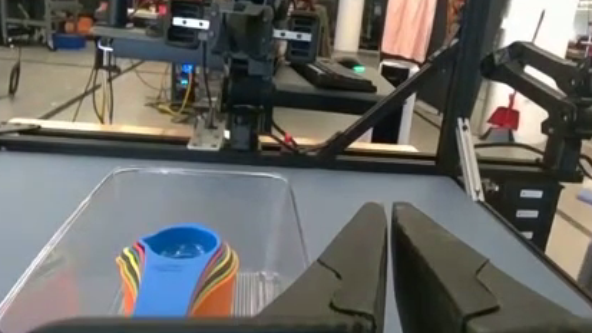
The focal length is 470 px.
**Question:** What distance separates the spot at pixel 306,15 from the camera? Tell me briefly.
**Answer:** The spot at pixel 306,15 has a depth from the camera of 559 mm.

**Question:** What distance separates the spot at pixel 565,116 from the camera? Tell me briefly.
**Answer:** The spot at pixel 565,116 has a depth from the camera of 800 mm.

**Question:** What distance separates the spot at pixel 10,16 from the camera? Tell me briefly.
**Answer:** The spot at pixel 10,16 has a depth from the camera of 4828 mm.

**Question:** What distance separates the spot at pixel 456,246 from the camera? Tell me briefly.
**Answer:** The spot at pixel 456,246 has a depth from the camera of 79 mm.

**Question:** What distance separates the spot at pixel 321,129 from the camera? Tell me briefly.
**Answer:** The spot at pixel 321,129 has a depth from the camera of 1041 mm.

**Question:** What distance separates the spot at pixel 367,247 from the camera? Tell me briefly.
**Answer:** The spot at pixel 367,247 has a depth from the camera of 80 mm.

